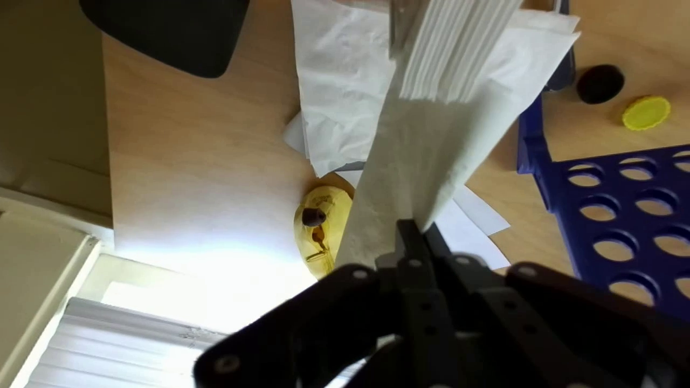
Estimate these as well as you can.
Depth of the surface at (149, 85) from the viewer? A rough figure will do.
approx. 36 centimeters

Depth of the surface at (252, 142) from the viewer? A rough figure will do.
approx. 40 centimeters

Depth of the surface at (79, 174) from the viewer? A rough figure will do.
approx. 65 centimeters

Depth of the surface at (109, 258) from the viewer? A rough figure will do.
approx. 64 centimeters

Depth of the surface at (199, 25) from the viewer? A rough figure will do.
approx. 27 centimeters

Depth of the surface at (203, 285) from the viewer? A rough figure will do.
approx. 67 centimeters

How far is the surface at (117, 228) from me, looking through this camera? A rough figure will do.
approx. 55 centimeters

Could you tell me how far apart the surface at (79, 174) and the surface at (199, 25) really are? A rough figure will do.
approx. 52 centimeters

